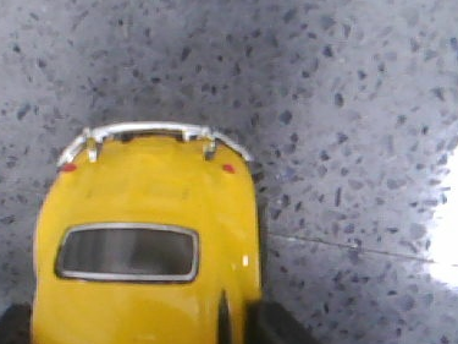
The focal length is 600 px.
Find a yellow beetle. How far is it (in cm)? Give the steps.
Position in the image: (147, 239)
Opposite edges: (32, 325), (246, 323)
Apparent size = √((246 - 32)² + (325 - 323)²) = 214 px
Physical size ≈ 3.7 cm
Depth = focal length × physical size / apparent size = 600 × 3.7 / 214 = 10.4 cm
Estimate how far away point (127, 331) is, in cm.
9.5
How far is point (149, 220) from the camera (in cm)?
10.3
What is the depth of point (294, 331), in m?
0.102
